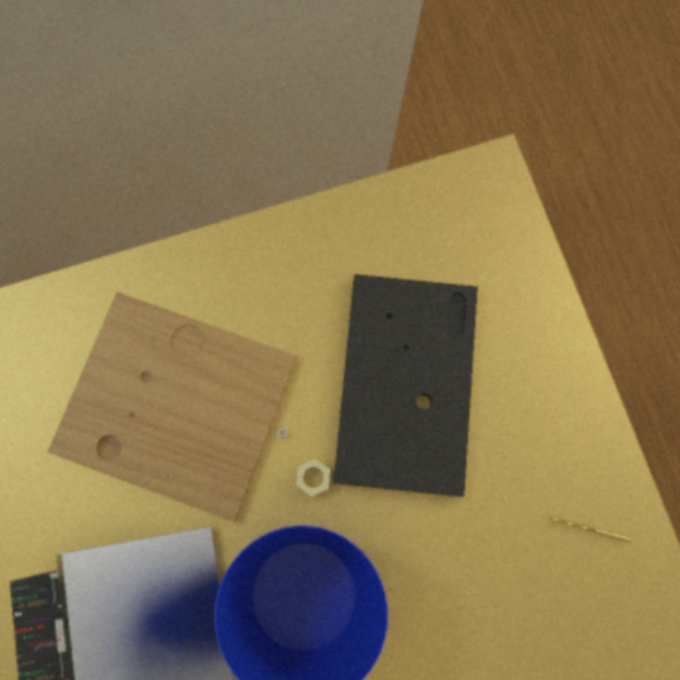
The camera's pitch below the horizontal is 77 deg.
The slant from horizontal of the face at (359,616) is 71 deg.
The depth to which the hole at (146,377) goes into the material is 5 mm.
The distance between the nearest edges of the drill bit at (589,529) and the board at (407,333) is 90 mm.
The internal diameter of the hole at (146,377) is 13 mm.
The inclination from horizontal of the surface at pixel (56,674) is 0 deg.
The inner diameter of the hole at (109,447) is 25 mm.
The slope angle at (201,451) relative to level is 0 deg.
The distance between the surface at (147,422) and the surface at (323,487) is 189 mm.
